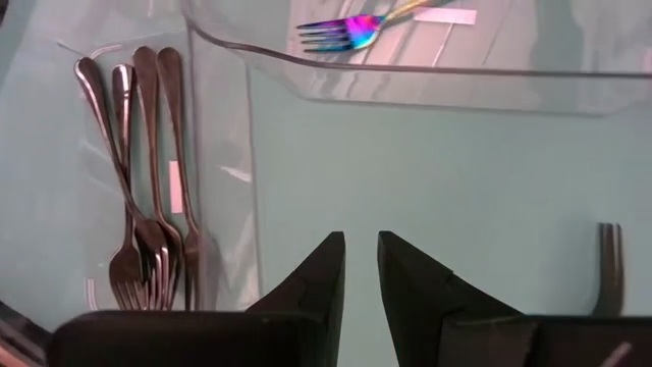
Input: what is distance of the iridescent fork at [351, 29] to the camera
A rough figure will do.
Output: Approximately 22 cm.
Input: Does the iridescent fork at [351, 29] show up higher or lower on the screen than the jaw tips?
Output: Higher.
